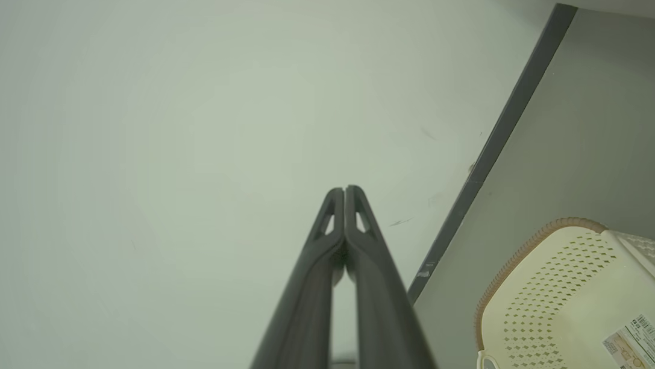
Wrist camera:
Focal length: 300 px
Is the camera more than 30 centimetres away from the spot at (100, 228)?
Yes.

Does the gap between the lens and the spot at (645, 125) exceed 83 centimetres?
No.

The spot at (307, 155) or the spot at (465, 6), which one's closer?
The spot at (465, 6).

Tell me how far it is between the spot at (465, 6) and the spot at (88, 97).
61.2 centimetres.

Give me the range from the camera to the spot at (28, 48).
40.8 centimetres.

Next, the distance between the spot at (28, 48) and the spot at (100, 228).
37.6 centimetres.

